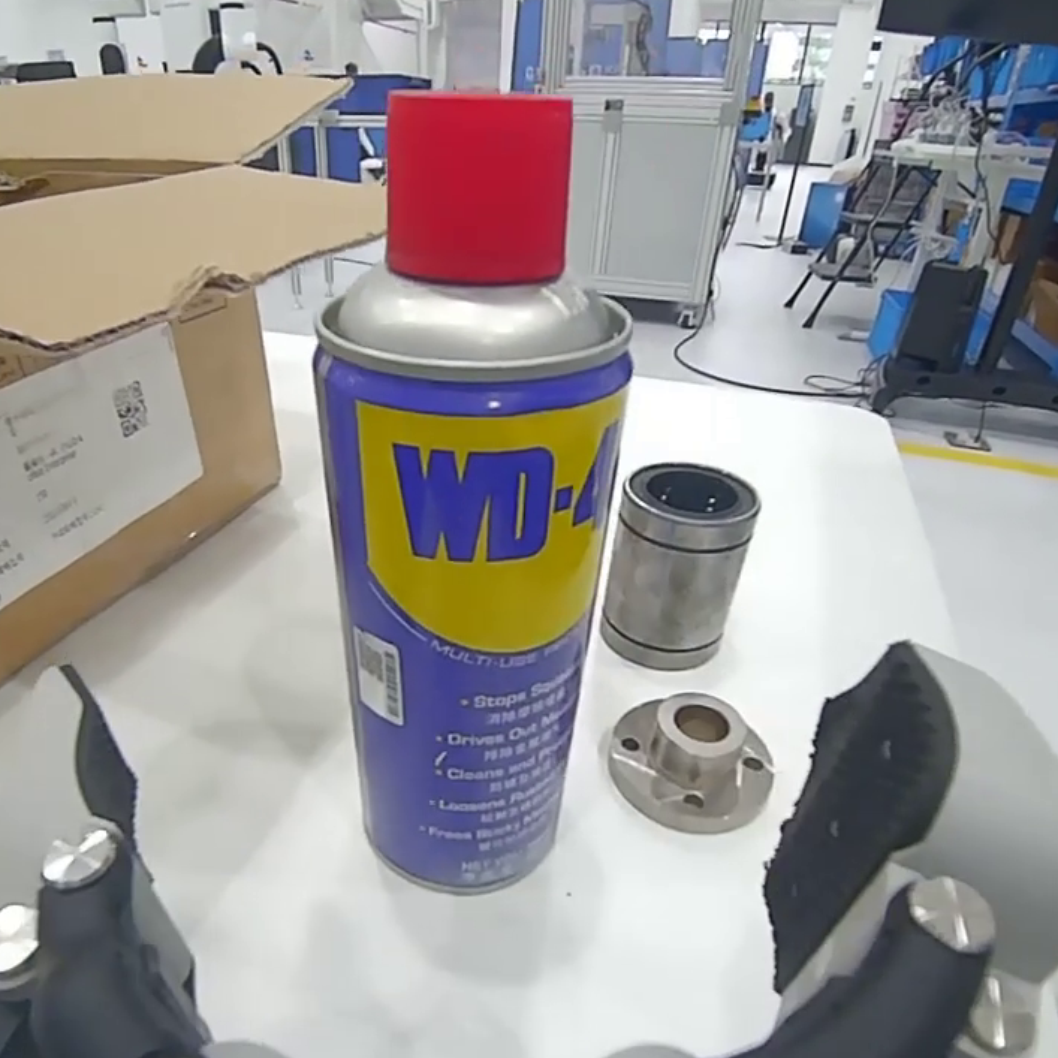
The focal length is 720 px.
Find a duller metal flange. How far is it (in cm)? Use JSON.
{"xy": [692, 757], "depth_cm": 23.0}
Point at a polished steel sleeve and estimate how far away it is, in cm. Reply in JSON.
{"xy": [680, 560], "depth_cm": 26.6}
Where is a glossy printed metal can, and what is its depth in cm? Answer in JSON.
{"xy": [469, 585], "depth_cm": 14.6}
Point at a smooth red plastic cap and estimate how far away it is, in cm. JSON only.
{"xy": [482, 184], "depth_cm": 11.2}
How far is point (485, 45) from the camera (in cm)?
447.2
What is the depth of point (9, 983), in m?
0.075
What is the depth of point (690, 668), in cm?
29.5
